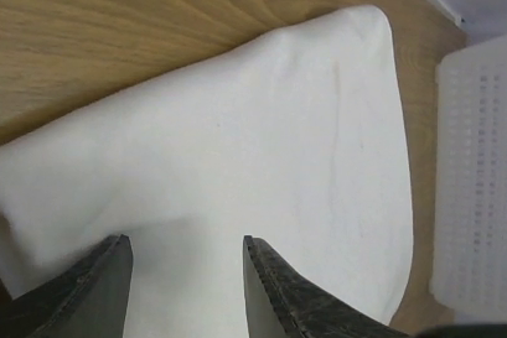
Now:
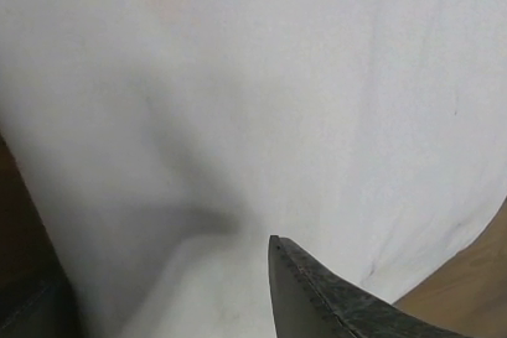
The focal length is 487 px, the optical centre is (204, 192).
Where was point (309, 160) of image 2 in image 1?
hidden
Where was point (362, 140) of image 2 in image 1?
[321, 273]
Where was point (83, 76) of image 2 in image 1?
[170, 321]
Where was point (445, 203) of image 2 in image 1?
[380, 286]
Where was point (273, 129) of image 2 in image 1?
hidden
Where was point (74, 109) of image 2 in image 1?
out of view
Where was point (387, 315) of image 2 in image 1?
on the gripper
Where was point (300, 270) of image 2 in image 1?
on the gripper
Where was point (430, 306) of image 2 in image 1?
out of view
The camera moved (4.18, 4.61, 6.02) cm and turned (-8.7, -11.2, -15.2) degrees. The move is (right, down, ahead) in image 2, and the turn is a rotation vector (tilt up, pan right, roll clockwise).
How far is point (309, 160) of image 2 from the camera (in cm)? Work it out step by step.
Match in image 1: hidden, so can't triangulate
Depth ~ 17.0 cm
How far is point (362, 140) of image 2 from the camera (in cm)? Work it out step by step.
Match in image 1: (321, 273)
Lens distortion: small
With the camera's turn undone = (321, 273) rotated by (8.7, 11.2, 15.2) degrees = (406, 244)
Shift in y = 244 - 140 = 104 px
Pixels from centre = 244 - 192 = 52 px
Depth = (focal length * move down - pixels from centre * move ahead) / shift = (487 * 4.61 - 52 * 6.02) / 104 = (2245.07 - 313.04) / 104 = 1932.03 / 104 = 18.6 cm
